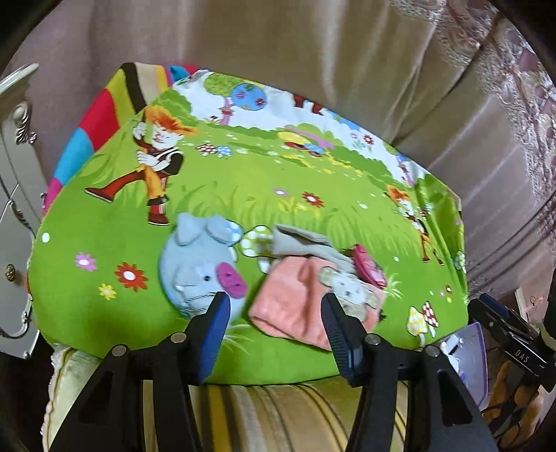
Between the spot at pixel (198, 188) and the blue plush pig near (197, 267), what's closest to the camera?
The blue plush pig near (197, 267)
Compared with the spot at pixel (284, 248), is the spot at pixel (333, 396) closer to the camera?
Yes
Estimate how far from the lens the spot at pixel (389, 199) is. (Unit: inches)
Approximately 18.9 in
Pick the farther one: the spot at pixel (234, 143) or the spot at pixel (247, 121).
The spot at pixel (247, 121)
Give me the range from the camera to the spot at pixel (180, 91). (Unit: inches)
Approximately 15.1 in
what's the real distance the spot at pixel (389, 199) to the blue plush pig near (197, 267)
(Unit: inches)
Approximately 19.0 in
